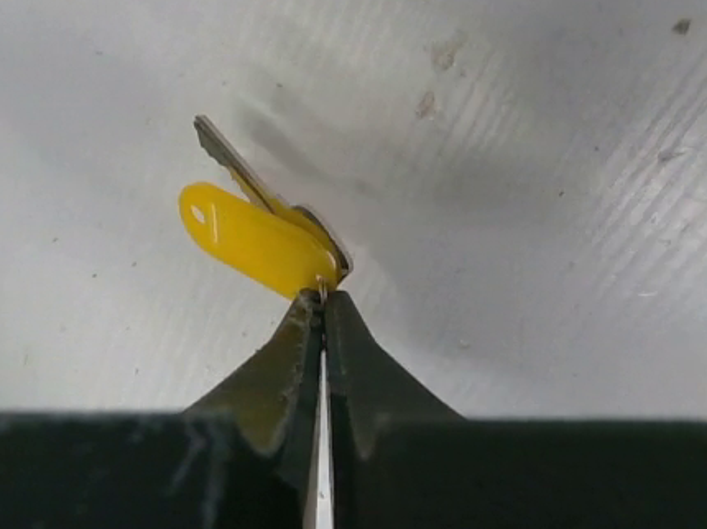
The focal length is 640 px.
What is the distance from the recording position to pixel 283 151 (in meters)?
0.18

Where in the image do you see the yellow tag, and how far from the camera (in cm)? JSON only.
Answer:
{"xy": [250, 240], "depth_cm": 15.9}

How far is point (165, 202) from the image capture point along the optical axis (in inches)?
7.60

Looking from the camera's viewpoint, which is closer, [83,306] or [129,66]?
[129,66]

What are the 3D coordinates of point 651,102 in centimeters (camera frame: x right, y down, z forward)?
(7.0, -3.8, 15.0)

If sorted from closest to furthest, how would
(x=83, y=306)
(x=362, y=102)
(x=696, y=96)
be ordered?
(x=696, y=96) → (x=362, y=102) → (x=83, y=306)

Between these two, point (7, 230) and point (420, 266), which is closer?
point (420, 266)

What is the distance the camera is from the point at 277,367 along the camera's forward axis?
3.84 inches

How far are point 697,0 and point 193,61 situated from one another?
0.423 feet

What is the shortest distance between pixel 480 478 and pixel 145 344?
191 mm

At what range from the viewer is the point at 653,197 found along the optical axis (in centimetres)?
15.5

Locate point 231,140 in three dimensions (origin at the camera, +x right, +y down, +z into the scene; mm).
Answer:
(-35, -36, 182)

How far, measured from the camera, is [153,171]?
0.19 meters

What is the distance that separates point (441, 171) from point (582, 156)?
0.04 metres

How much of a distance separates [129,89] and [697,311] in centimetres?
16.7

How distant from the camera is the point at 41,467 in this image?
0.03m

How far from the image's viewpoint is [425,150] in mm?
167

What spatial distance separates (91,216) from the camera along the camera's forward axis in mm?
202
